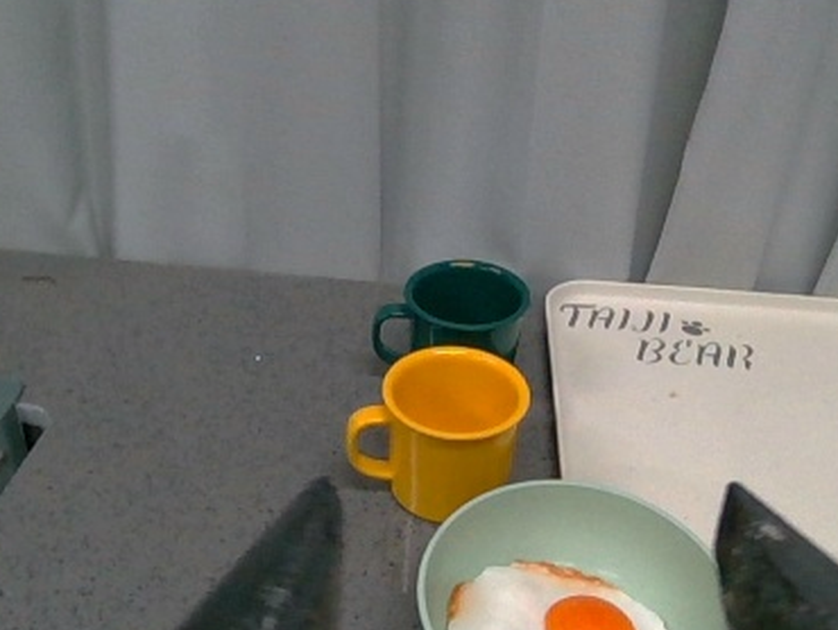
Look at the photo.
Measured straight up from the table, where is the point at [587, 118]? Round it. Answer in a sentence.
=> Its height is 15 cm.
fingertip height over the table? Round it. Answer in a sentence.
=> I'd estimate 28 cm.
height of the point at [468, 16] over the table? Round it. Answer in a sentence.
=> It's 21 cm up.
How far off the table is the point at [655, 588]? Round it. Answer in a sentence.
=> It's 3 cm up.
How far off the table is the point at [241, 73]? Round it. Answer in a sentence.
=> It's 16 cm up.
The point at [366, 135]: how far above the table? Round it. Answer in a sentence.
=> It's 12 cm up.
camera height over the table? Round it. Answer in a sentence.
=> The camera is at 35 cm.
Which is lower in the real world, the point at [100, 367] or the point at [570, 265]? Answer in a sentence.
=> The point at [100, 367] is lower.
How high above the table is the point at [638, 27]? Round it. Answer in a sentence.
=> It's 21 cm up.
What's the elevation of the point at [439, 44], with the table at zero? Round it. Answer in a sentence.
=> It's 19 cm up.
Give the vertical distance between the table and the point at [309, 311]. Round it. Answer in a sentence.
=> Its height is 0 cm.
